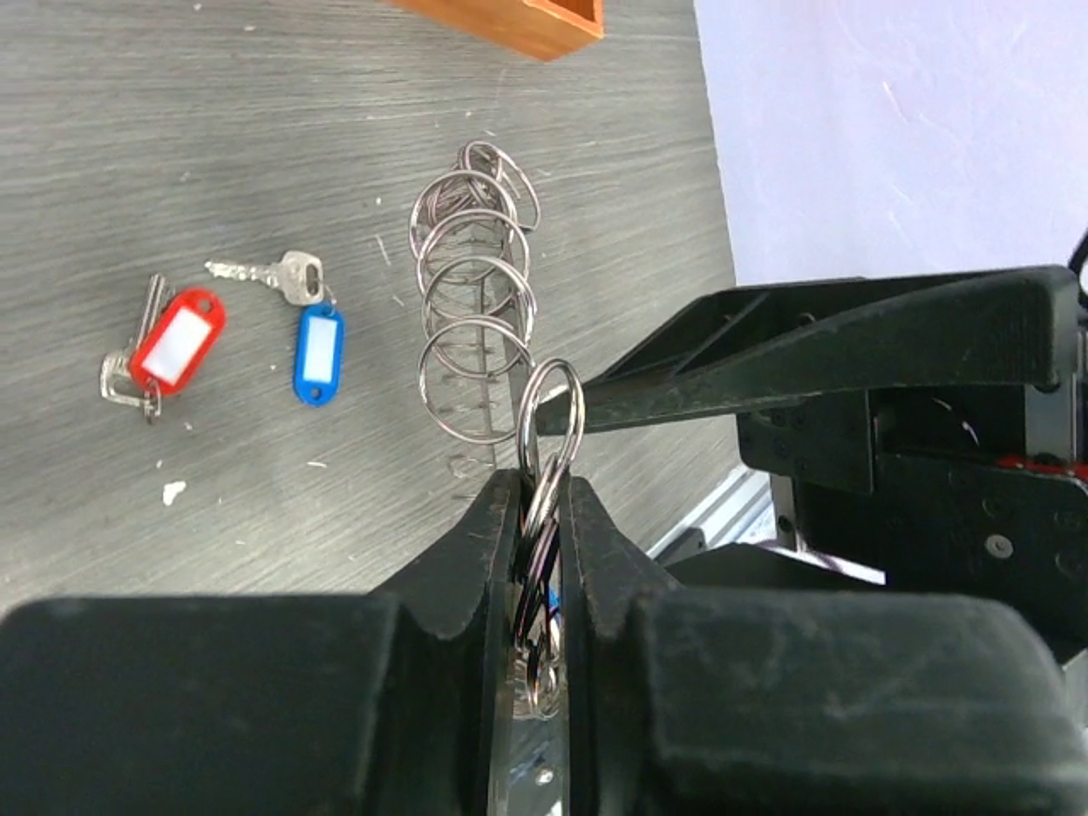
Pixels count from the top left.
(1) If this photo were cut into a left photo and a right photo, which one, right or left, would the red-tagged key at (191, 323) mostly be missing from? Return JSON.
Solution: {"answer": "right"}
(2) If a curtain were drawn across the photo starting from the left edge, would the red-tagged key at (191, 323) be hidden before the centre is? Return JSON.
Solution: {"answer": "yes"}
